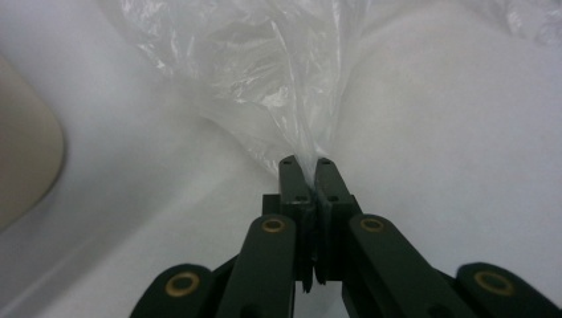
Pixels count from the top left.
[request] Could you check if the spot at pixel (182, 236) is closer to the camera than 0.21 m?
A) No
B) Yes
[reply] B
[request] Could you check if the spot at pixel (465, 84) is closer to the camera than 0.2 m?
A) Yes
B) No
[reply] A
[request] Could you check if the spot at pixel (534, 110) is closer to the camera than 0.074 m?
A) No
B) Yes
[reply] A
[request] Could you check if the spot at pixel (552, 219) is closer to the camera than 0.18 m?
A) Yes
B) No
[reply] A
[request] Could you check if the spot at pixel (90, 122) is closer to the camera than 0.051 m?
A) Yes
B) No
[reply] B
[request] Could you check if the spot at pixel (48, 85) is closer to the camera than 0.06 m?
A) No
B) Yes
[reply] A
